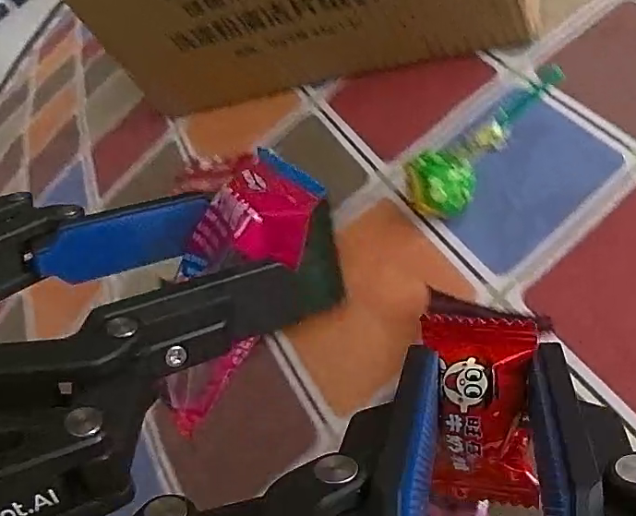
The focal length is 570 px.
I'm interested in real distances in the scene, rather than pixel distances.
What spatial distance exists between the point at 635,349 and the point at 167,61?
0.268 metres

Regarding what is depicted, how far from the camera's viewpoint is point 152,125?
0.364 meters

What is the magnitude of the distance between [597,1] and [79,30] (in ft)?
1.875

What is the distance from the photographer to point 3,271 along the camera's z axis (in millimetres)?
147

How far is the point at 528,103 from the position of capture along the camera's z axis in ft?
0.714

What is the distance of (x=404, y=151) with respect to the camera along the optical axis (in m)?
0.238

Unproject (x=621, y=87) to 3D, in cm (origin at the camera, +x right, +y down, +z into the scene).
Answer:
(12.0, -6.9, 19.8)

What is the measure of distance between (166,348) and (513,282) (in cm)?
12.0

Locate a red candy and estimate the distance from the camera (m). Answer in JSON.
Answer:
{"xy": [480, 403], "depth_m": 0.117}

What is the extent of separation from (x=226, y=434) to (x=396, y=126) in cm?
15.0

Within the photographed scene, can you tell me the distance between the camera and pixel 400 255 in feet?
0.702

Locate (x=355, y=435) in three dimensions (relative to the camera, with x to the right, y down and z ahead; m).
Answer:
(0.005, 0.031, 0.097)

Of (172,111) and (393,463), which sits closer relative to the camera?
(393,463)

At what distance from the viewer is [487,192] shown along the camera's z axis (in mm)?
207

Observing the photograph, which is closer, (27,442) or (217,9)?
(27,442)

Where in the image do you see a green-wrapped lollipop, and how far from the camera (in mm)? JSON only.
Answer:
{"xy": [448, 177], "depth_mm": 195}

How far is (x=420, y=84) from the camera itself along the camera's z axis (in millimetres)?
254

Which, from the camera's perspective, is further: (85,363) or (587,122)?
(587,122)

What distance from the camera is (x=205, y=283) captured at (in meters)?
0.128
